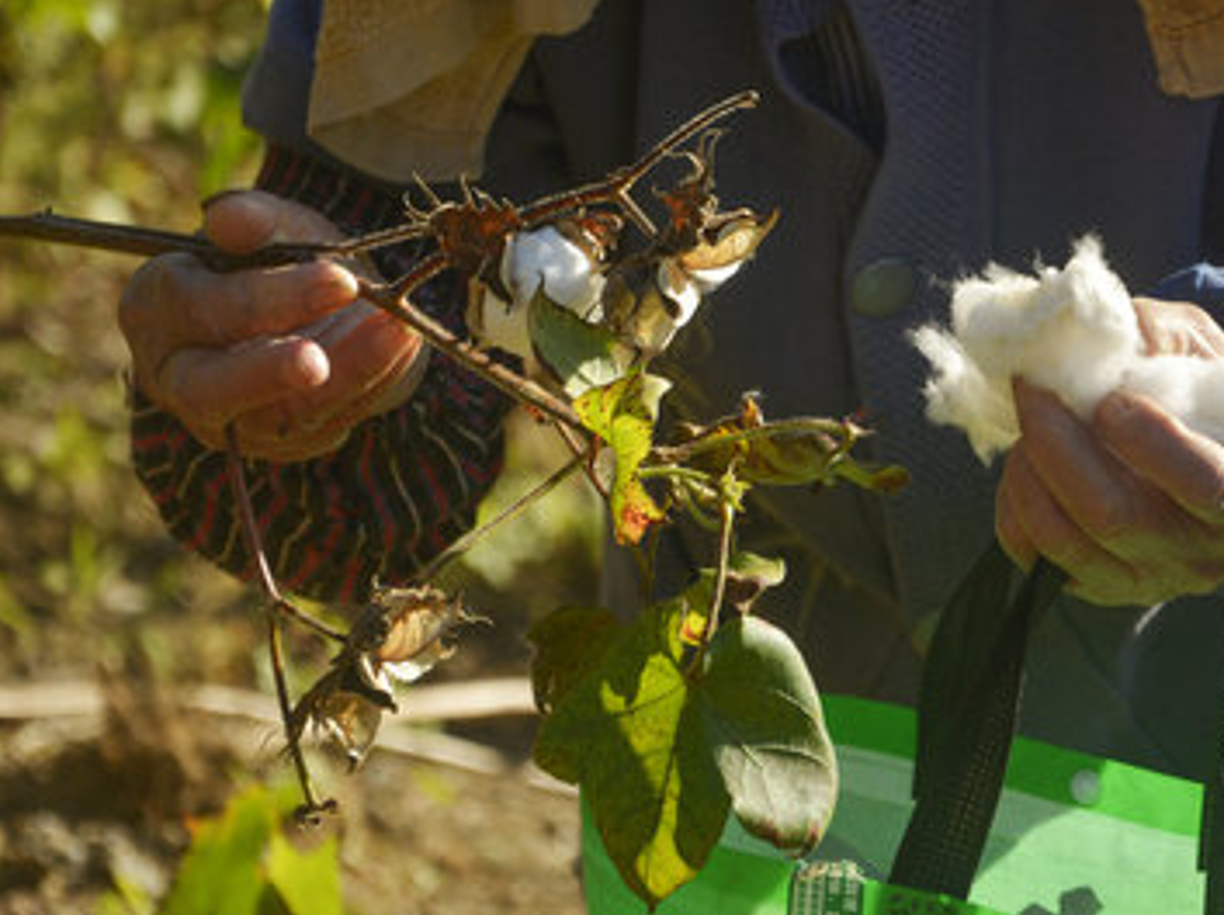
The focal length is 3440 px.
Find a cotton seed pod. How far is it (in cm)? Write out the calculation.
Position in the image: (532, 279)
Endpoints: (469, 334), (584, 251)
Span in pixels = sqrt((584 - 469)^2 + (334 - 251)^2) = 142 px
Physical span: about 4.5 cm
Distance from the camera = focal length * physical span / span in pixels = 3440 * 4.5 / 142 = 109.0 cm
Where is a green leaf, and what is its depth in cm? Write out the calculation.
Position in the image: (639, 757)
Endpoints: (618, 629), (664, 895)
Span in pixels = sqrt((664 - 618)^2 + (895 - 629)^2) = 270 px
Physical span: about 8.3 cm
Distance from the camera = focal length * physical span / span in pixels = 3440 * 8.3 / 270 = 105.7 cm
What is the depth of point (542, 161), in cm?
157.1
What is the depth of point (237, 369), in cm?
125.7
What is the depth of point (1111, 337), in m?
1.145
